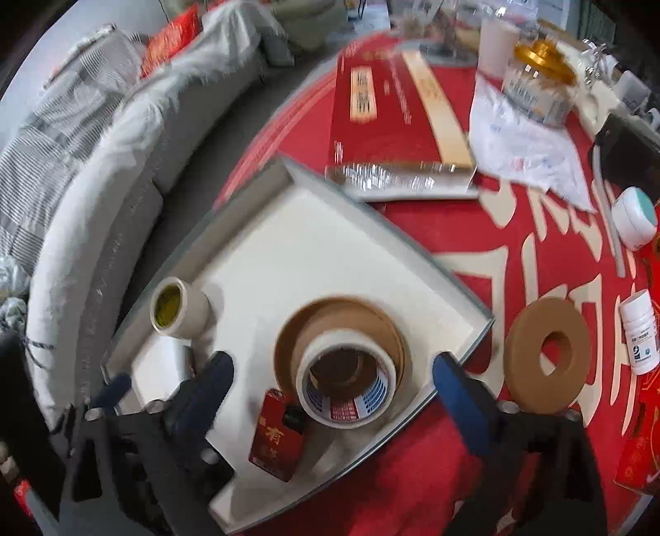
Prompt: Do you think the spot at pixel (130, 201) or the spot at pixel (210, 262) is closer to the camera?
1: the spot at pixel (210, 262) 2: the spot at pixel (130, 201)
Response: 1

Prompt: Is the distance from the camera to the spot at pixel (262, 364) smaller than the distance from the camera to the spot at pixel (299, 446)?
1: Yes 2: No
Response: 2

Prompt: Please compute the straight-line distance between the spot at pixel (446, 276) and the spot at pixel (263, 292).
1: 132 mm 2: 185 mm
Response: 1

Prompt: Give me the depth of the spot at pixel (263, 292).
1: 193 mm 2: 272 mm
Response: 1

Prompt: Is it more than 80 mm from the camera to the spot at pixel (446, 276)?
1: No 2: Yes
Response: 2

Prompt: What depth would a depth sensor at the camera report for the spot at pixel (412, 313)?
1: 107 mm 2: 165 mm
Response: 2

Prompt: How far are the spot at pixel (210, 262) and the spot at pixel (412, 313) from each other?
1: 120 mm 2: 259 mm 3: 177 mm
Response: 3

